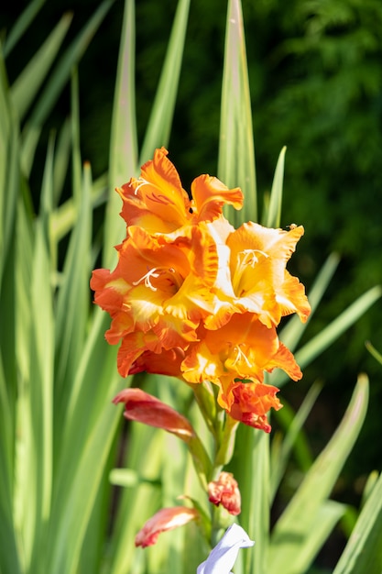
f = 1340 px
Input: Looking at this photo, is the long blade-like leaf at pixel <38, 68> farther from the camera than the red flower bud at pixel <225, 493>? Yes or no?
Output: yes
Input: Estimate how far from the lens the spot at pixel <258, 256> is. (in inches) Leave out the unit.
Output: 39.2
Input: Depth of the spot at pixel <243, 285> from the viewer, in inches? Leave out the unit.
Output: 40.1
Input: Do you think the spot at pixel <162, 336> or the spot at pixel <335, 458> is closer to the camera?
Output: spot at pixel <162, 336>
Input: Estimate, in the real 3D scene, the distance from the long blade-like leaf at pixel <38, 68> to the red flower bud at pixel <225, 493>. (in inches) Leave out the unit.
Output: 34.0
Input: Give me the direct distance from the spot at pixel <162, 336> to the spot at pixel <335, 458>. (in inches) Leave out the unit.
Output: 21.4
